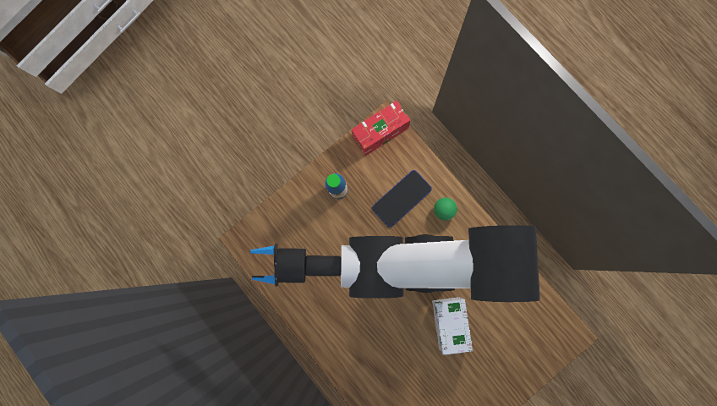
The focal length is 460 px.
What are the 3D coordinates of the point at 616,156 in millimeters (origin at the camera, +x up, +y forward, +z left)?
(102, 1005, -561)

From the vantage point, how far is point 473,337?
1.127 m

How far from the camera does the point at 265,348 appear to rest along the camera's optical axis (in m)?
1.541

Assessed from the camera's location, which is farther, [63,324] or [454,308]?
[454,308]

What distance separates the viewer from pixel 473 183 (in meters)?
1.801

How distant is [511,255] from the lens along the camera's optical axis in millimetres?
708

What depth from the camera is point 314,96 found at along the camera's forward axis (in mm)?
1875

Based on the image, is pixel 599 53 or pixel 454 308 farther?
pixel 599 53

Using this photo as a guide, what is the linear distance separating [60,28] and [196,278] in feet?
3.371

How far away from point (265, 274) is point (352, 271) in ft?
1.204

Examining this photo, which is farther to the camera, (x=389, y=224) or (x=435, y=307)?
(x=389, y=224)

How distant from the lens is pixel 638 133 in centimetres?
179.7

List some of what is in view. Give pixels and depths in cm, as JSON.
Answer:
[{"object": "bottle", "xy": [336, 186], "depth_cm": 105.6}, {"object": "ball", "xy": [445, 209], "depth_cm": 111.3}, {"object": "box", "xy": [380, 128], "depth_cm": 112.8}]

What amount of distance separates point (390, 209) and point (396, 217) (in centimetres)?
2.6

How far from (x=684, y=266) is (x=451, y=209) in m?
0.560

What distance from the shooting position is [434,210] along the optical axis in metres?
1.141

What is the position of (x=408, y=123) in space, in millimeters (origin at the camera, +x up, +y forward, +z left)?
(198, 1146, -125)

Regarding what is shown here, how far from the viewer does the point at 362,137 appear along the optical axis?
44.39 inches
